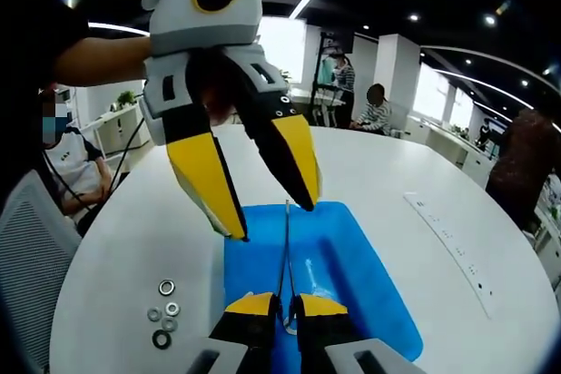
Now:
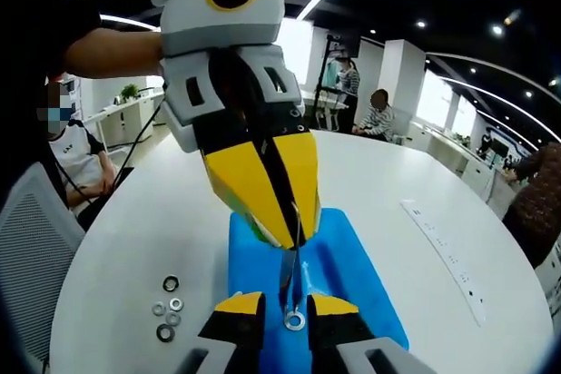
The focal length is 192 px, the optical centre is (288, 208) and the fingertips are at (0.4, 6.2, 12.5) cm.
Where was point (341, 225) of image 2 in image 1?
[344, 219]
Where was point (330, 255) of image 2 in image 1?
[334, 251]
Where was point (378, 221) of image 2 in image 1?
[382, 214]
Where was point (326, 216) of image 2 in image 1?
[327, 209]
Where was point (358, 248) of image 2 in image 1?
[363, 242]
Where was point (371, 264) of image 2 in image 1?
[379, 259]
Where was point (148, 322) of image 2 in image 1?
[144, 327]
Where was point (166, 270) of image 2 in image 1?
[162, 273]
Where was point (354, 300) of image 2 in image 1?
[360, 298]
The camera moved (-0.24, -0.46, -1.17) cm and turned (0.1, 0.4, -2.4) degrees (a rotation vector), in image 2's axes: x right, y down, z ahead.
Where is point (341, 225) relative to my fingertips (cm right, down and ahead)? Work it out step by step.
Same point in image 1: (344, 219)
Lens distortion: small
With the camera's turn undone = (344, 219) rotated by (-0.1, -0.4, 2.4) degrees = (342, 222)
Disparity in y = 222 - 225 = -3 px, too small to triangulate
Estimated depth: about 20.3 cm
Right of the camera: about 5.8 cm
Down from the camera: about 1.9 cm
From the fingertips = (right, down, depth) - fingertips = (5.8, 1.9, 20.3) - (0.4, 6.2, 12.5) = (5.4, -4.3, 7.8) cm
Is that point where the fingertips would close? no
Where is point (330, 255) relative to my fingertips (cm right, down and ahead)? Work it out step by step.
Same point in image 1: (334, 251)
Lens distortion: small
With the camera's turn undone = (334, 251) rotated by (-0.1, -0.4, 2.4) degrees = (331, 253)
Disparity in y = 253 - 255 = -2 px, too small to triangulate
Estimated depth: about 21.5 cm
Right of the camera: about 5.0 cm
Down from the camera: about 5.5 cm
From the fingertips = (right, down, depth) - fingertips = (5.0, 5.5, 21.5) - (0.4, 6.2, 12.5) = (4.6, -0.7, 9.0) cm
Is that point where the fingertips would close? no
